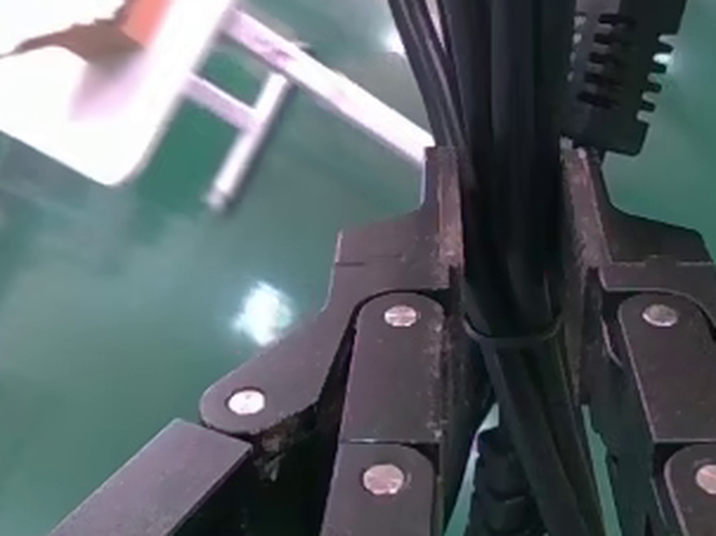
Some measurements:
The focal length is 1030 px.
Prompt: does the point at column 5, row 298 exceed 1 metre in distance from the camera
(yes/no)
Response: Yes.

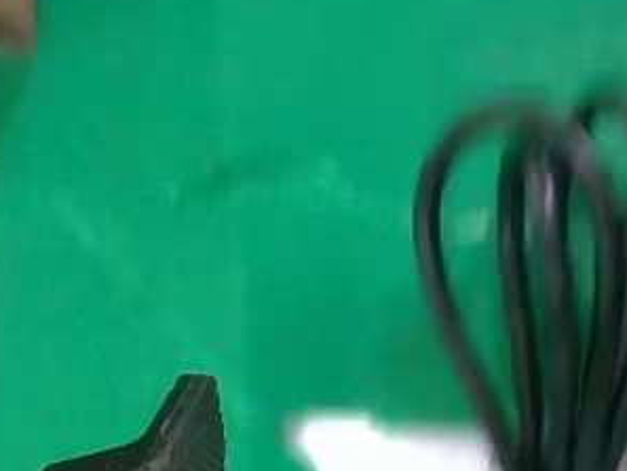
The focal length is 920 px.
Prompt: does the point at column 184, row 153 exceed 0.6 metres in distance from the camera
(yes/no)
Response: No.

